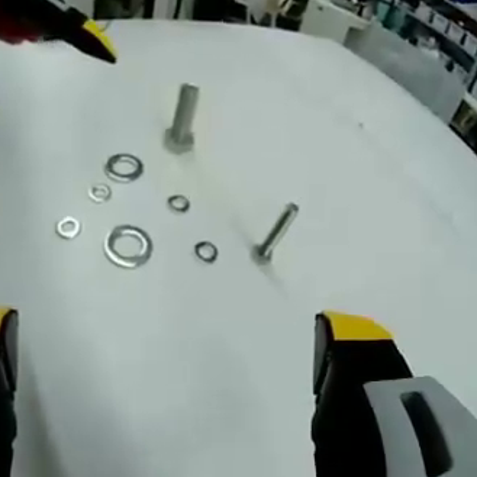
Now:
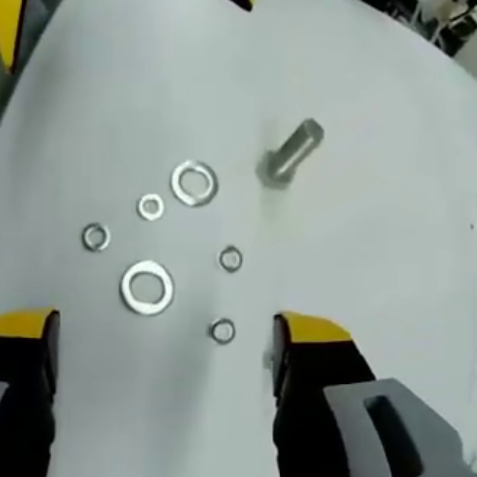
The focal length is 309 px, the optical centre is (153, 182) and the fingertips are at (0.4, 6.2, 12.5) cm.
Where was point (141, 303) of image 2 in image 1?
[127, 258]
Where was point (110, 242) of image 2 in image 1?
[81, 227]
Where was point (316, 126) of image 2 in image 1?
[192, 87]
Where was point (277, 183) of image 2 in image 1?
[184, 146]
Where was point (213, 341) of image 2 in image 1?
[202, 262]
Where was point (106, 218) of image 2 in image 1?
[69, 212]
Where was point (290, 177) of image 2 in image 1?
[192, 138]
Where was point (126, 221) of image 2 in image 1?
[86, 208]
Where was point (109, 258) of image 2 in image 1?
[85, 238]
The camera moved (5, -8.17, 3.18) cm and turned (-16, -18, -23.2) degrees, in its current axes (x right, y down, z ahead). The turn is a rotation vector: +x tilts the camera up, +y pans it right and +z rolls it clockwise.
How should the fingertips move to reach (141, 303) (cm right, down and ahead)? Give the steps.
Match in image 1: (127, 258)
Lens distortion: small
Corrected for the turn = (127, 258) rotated by (16, 18, 23.2) degrees = (212, 176)
Parallax in y = 176 - 303 = -127 px
Pixels from centre = 176 - 182 = -6 px
Depth = (focal length · move down - pixels from centre · move ahead) / parallax = (309 · (-8.17) - (-6) · 3.18) / (-127) = (-2524.53 - (-19.08)) / (-127) = -2505.45 / (-127) = 19.7 cm
Right of the camera ≈ -0.8 cm
Down from the camera ≈ 8.1 cm
Offset = (right, down, depth) - fingertips = (-0.8, 8.1, 19.7) - (0.4, 6.2, 12.5) = (-1.2, 1.9, 7.2) cm
Between the fingers? no
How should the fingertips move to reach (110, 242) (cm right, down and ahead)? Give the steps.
Match in image 1: (81, 227)
Lens distortion: small
Corrected for the turn = (81, 227) rotated by (16, 18, 23.2) degrees = (183, 130)
Parallax in y = 130 - 242 = -112 px
Pixels from centre = 130 - 182 = -52 px
Depth = (focal length · move down - pixels from centre · move ahead) / parallax = (309 · (-8.17) - (-52) · 3.18) / (-112) = (-2524.53 - (-165.36)) / (-112) = -2359.17 / (-112) = 21.1 cm
Right of the camera = (x - centre x) · depth / focal length = (110 - 153) · 21.1 / 309 = -2.9 cm
Down from the camera = (y - centre y) · depth / focal length = (242 - 182) · 21.1 / 309 = 4.1 cm
Offset = (right, down, depth) - fingertips = (-2.9, 4.1, 21.1) - (0.4, 6.2, 12.5) = (-3.3, -2.1, 8.6) cm
Between the fingers? no
